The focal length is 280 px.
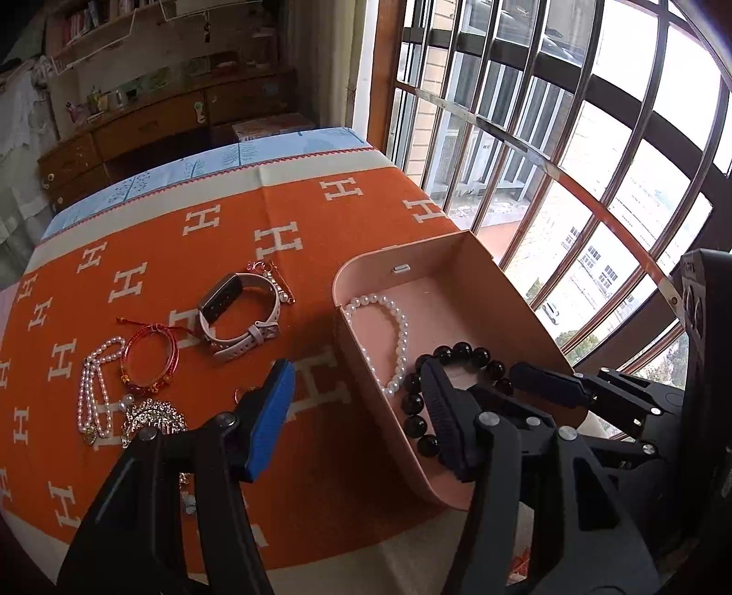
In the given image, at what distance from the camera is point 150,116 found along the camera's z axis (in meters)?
0.67

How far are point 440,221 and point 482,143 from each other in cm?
124.0

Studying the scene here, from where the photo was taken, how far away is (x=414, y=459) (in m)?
0.11

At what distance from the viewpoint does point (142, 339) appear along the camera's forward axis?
0.18m

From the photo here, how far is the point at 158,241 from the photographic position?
0.26 m

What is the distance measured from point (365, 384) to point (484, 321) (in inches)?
4.77

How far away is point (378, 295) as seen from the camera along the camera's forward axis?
0.22 metres

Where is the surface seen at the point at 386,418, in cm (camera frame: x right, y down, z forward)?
(1.5, 7.0, 13.8)

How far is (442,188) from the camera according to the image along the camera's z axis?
2.957 feet

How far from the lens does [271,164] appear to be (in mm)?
372

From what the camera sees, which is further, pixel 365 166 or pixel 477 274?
pixel 365 166

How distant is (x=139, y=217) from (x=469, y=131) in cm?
66.0

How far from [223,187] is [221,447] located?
351 mm

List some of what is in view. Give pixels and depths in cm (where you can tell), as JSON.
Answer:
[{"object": "white pearl bracelet", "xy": [396, 339]}, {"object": "silver ornament", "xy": [151, 419], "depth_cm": 14.5}, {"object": "pink box", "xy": [366, 380]}, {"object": "black bead bracelet", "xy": [458, 354]}, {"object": "wooden cabinet", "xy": [151, 124], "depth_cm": 69.8}, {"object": "pearl necklace", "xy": [94, 389]}]

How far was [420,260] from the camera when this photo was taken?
22.4 centimetres

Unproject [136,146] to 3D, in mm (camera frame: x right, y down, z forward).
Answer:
(-858, -544, 722)

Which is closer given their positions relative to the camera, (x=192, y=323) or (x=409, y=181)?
(x=192, y=323)
